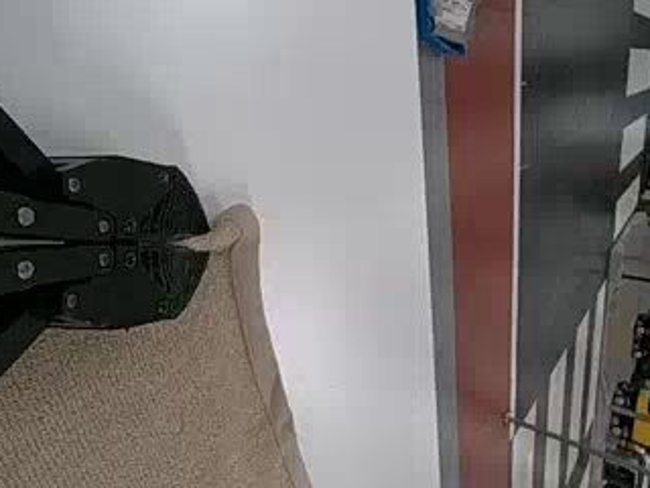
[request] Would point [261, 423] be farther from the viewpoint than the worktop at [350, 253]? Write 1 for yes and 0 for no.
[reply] 0
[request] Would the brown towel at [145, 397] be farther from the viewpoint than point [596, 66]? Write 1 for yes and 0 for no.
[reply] 0
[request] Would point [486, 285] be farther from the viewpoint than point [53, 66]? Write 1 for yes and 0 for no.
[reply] 1
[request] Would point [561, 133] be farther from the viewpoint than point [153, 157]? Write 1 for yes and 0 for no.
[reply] 1
